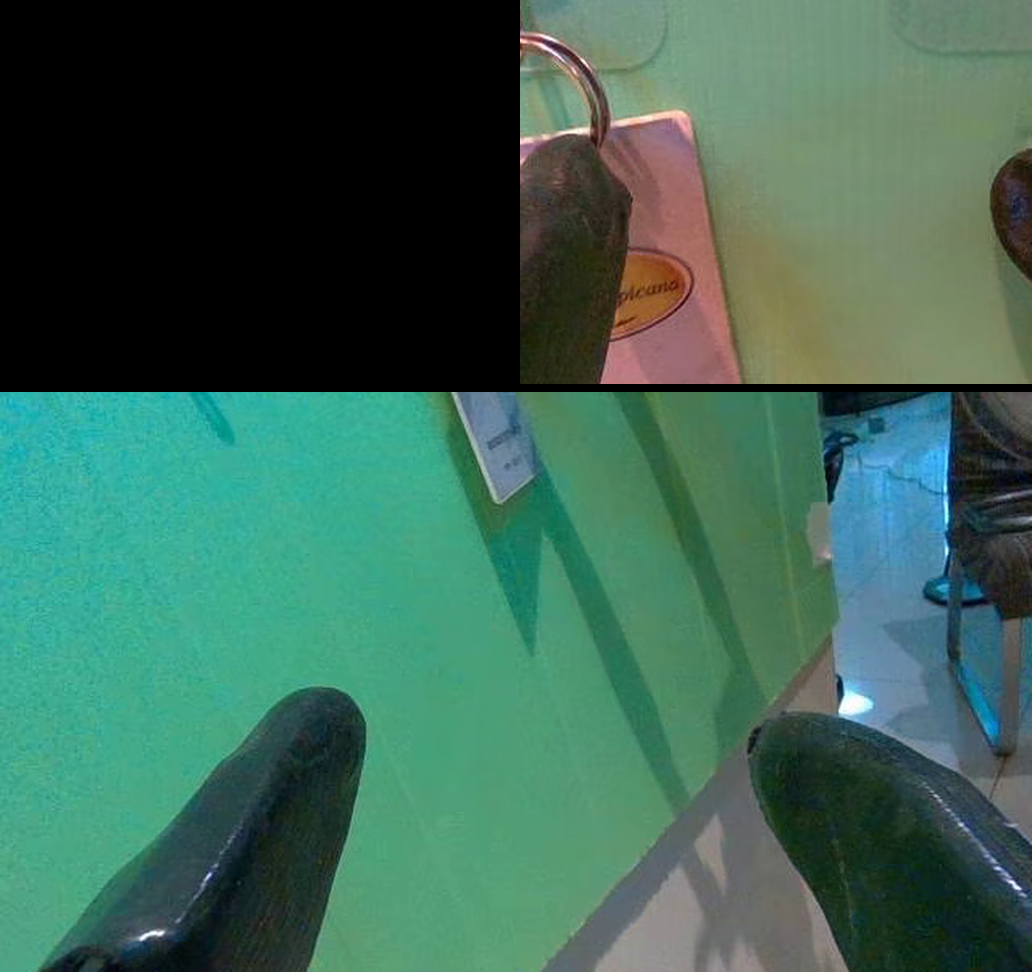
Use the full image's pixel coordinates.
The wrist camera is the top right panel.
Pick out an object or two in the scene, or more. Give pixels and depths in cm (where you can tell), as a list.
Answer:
- tag (657, 297): 11.8 cm
- ring (558, 77)

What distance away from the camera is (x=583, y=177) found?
8.5cm

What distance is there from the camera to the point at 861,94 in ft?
0.340

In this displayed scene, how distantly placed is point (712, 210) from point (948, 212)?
0.042m

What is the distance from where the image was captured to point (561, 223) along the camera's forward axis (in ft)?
0.246

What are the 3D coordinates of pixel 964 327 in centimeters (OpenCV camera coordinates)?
(3.7, 2.6, 12.4)

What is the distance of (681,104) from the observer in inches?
4.10

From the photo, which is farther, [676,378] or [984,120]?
[676,378]

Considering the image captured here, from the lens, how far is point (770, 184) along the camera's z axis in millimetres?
111

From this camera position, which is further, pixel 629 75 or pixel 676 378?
pixel 676 378

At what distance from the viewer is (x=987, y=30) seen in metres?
0.097

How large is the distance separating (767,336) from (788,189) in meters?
0.032

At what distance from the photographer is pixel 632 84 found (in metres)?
0.102

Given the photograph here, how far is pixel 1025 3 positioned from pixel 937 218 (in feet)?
0.131

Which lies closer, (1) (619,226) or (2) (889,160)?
(1) (619,226)

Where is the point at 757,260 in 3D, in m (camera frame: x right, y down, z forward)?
(-0.003, 0.013, 0.118)

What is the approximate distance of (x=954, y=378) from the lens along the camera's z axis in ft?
0.425
